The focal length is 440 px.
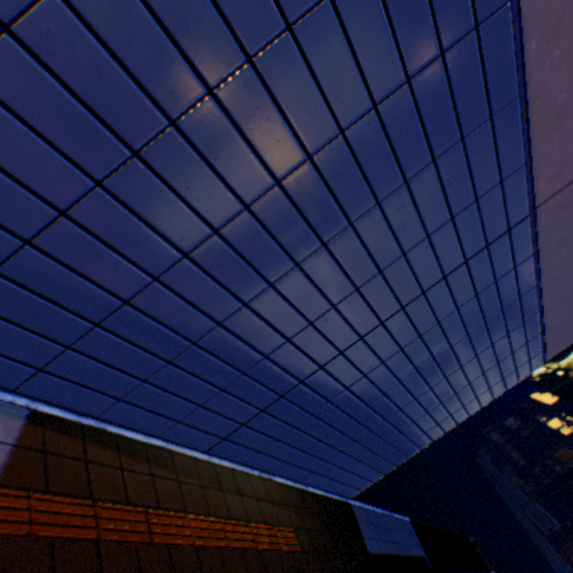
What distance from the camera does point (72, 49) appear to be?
2.41 m

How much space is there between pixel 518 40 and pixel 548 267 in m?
3.12

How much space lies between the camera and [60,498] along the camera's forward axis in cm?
319

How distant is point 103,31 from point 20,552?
2892mm

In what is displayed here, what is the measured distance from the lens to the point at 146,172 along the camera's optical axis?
2.88 metres

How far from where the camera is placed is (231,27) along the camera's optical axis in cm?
257

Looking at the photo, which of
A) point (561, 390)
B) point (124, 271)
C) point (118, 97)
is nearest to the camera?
point (118, 97)

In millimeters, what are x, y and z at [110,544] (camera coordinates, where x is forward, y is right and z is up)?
(3230, -1263, -1893)

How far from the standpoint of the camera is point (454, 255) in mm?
4473

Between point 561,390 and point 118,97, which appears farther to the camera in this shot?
point 561,390

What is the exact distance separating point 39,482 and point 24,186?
1.96m

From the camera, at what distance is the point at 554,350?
7.30m

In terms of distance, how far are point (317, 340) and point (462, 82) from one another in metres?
2.57

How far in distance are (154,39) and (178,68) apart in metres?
0.16

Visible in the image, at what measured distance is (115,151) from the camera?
108 inches

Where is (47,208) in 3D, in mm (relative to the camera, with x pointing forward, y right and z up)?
(2821, -1325, 410)

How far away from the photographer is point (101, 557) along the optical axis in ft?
10.2

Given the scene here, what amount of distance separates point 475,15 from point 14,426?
166 inches

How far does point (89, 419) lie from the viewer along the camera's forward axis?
4.02 metres

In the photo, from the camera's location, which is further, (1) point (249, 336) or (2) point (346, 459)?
(2) point (346, 459)

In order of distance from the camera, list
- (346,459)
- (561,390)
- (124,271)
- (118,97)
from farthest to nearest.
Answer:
(561,390) > (346,459) > (124,271) > (118,97)

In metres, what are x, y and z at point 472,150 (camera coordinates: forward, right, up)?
(3.67, 1.56, 1.11)

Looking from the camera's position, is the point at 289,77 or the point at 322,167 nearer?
the point at 289,77
